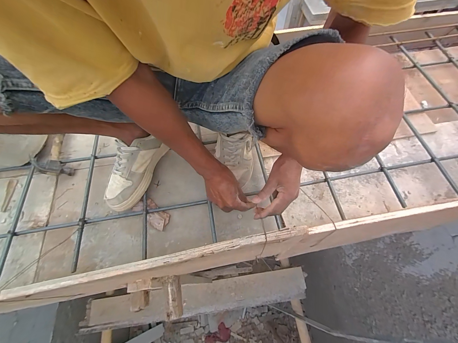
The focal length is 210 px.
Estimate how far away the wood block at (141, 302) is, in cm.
57.0
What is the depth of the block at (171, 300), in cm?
56.9
